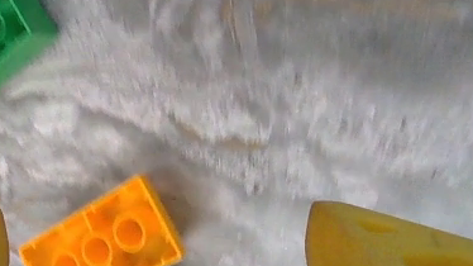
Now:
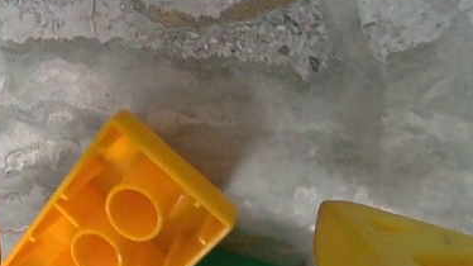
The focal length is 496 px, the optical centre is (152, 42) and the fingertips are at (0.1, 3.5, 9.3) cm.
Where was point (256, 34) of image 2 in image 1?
[230, 160]
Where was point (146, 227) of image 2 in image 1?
[133, 243]
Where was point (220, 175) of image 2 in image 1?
[183, 231]
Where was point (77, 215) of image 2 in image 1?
[94, 224]
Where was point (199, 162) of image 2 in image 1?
[174, 219]
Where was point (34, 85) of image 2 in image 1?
[91, 138]
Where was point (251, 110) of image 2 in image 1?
[212, 201]
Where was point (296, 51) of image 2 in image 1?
[248, 178]
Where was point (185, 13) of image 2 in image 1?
[196, 133]
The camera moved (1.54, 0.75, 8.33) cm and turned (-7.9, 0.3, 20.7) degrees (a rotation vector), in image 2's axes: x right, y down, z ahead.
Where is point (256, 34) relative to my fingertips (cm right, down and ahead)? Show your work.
In image 1: (230, 160)
Lens distortion: small
Without the rotation = (230, 160) rotated by (7.9, -0.3, -20.7) degrees = (250, 57)
Parallax in y = 57 − 34 = 23 px
Pixels from centre = 57 − 42 = 15 px
Depth = (focal length × move down − pixels from centre × move ahead) / parallax = (496 × 0.75 − 15 × 8.33) / 23 = (372 − 124.95) / 23 = 247.05 / 23 = 10.7 cm
Right of the camera = (x − centre x) × depth / focal length = (256 − 152) × 10.7 / 496 = 2.2 cm
Down from the camera = (y − centre y) × depth / focal length = (34 − 42) × 10.7 / 496 = -0.2 cm
From the fingertips = (right, down, depth) − fingertips = (2.2, -0.2, 10.7) − (0.1, 3.5, 9.3) = (2.1, -3.7, 1.4) cm
Between the fingers? no
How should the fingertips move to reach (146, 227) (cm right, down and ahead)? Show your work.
In image 1: (133, 243)
Lens distortion: small
Without the rotation = (133, 243) rotated by (7.9, -0.3, -20.7) degrees = (189, 163)
Parallax in y = 163 − 227 = -64 px
Pixels from centre = 163 − 42 = 121 px
Depth = (focal length × move down − pixels from centre × move ahead) / parallax = (496 × 0.75 − 121 × 8.33) / (-64) = (372 − 1007.93) / (-64) = -635.93 / (-64) = 9.9 cm
Right of the camera = (x − centre x) × depth / focal length = (146 − 152) × 9.9 / 496 = -0.1 cm
Down from the camera = (y − centre y) × depth / focal length = (227 − 42) × 9.9 / 496 = 3.7 cm
From the fingertips = (right, down, depth) − fingertips = (-0.1, 3.7, 9.9) − (0.1, 3.5, 9.3) = (-0.2, 0.2, 0.6) cm
Between the fingers? yes
